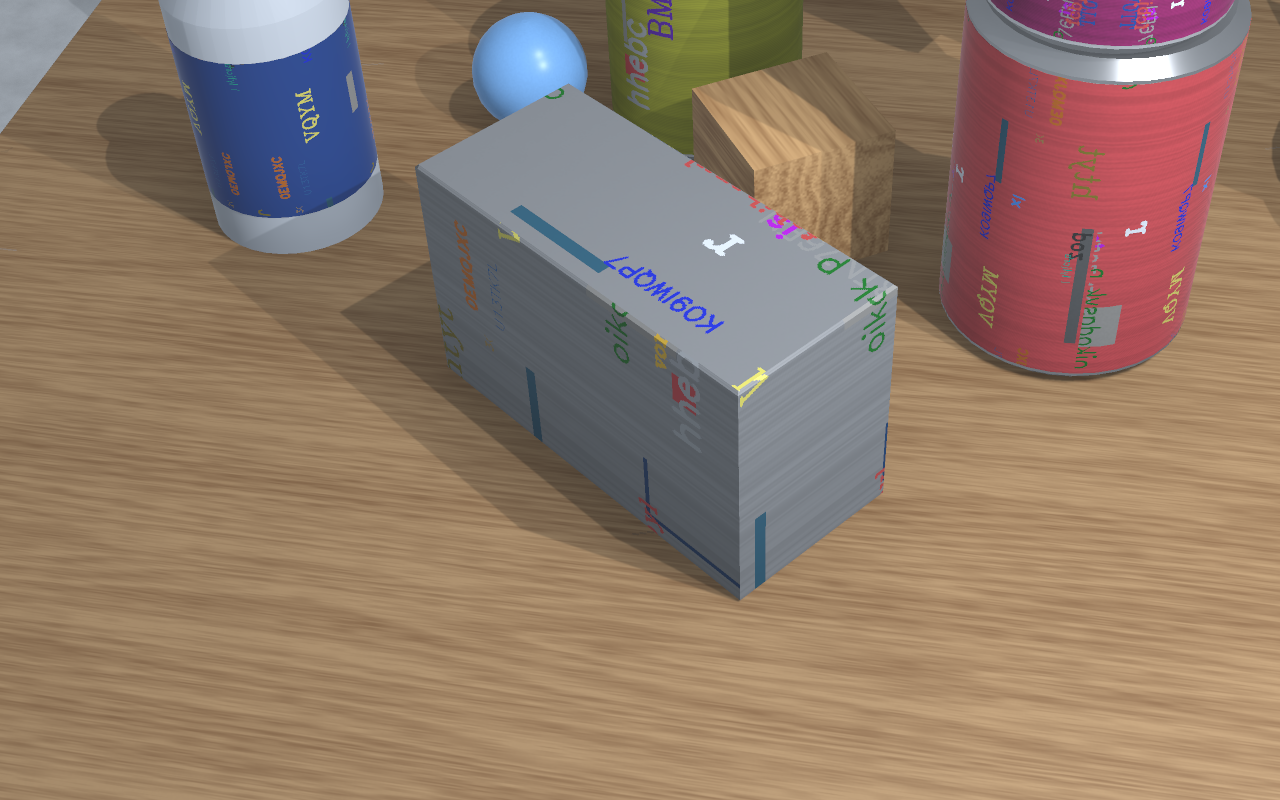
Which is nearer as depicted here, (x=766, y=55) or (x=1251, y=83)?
(x=766, y=55)

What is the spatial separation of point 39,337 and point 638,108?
0.21 metres

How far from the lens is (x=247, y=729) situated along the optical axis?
44.8 cm

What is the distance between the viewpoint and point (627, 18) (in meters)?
0.58

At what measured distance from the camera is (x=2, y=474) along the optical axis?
516mm

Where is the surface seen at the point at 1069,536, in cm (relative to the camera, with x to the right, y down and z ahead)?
(11.6, 3.7, 48.1)

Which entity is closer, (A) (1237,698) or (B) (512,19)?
(A) (1237,698)

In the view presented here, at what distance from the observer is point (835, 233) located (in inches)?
21.88

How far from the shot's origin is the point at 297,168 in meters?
0.56

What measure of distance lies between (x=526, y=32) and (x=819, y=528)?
0.708 feet

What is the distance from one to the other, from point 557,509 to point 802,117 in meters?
0.14

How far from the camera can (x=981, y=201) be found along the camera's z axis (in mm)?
497

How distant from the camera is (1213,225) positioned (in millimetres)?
571

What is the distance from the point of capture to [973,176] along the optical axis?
495 mm

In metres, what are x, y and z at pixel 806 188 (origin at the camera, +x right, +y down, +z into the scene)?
(0.050, -0.064, 0.539)

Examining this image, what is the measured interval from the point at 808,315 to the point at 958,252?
0.10m

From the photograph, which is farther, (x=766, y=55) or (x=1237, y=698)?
(x=766, y=55)
